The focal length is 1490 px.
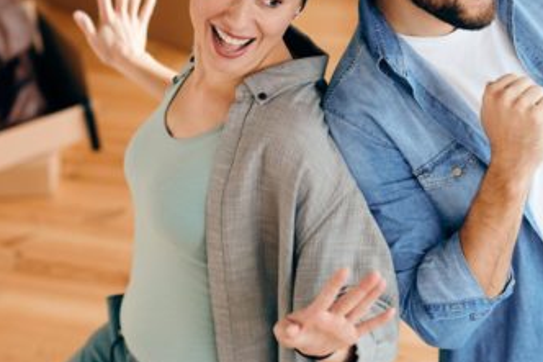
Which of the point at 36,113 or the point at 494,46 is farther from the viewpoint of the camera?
the point at 36,113

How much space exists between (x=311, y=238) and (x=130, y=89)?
2371 mm

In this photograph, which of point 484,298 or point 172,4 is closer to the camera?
point 484,298

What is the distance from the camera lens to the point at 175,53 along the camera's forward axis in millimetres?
4097

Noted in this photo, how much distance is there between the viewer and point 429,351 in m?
3.07

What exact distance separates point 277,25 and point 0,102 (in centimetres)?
192

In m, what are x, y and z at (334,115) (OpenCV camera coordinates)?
(0.07, -0.08, 1.73)

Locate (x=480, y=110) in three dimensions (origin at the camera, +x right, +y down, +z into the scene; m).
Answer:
(0.25, -0.08, 1.75)

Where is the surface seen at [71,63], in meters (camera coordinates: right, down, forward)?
(-0.47, -0.28, 3.52)

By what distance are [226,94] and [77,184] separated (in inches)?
75.7

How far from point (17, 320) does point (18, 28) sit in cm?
73

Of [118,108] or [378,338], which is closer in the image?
[378,338]

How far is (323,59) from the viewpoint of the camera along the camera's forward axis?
1.76 m

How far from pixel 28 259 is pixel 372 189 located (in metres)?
1.79

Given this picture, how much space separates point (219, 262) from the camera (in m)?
1.73

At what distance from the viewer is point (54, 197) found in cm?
359

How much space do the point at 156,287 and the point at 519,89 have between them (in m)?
0.53

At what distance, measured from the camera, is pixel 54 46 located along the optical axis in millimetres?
3608

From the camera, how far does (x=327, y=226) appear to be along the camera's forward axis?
166 centimetres

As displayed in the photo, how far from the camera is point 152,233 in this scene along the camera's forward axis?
1.81 metres

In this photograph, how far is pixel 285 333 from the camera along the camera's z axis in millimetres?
1609
